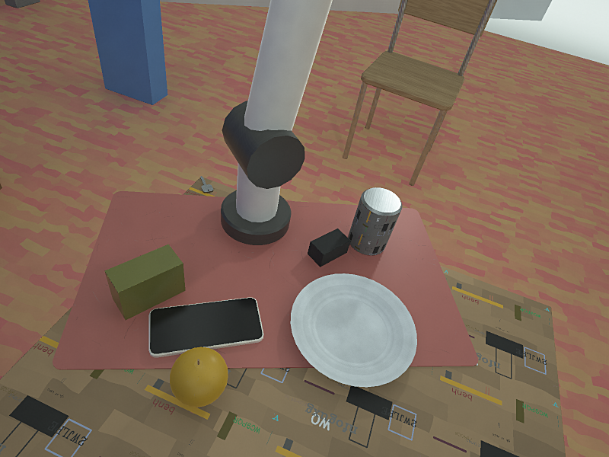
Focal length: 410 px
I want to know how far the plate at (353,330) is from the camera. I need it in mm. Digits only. 645
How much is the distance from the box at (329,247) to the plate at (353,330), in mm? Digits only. 152
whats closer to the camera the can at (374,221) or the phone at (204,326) phone
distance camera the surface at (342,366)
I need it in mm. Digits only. 593
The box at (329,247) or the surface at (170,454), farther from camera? box at (329,247)
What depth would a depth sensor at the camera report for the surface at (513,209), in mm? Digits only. 2128
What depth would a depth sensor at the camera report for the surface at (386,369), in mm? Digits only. 596
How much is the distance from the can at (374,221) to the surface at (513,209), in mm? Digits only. 1718
